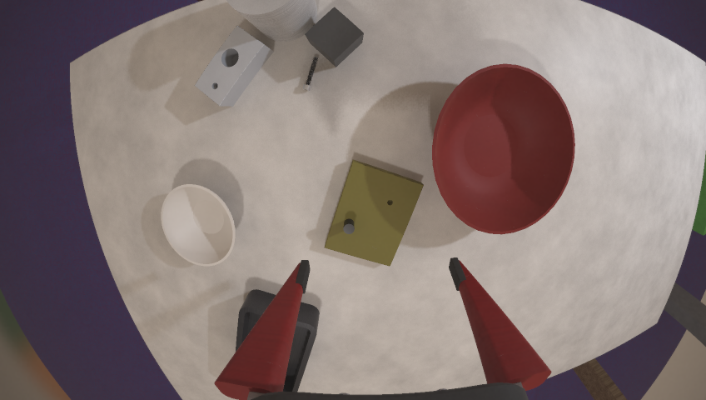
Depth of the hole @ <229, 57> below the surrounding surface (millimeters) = 25
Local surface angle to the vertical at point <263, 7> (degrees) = 90
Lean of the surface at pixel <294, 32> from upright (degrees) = 0
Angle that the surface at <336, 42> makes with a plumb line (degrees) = 90
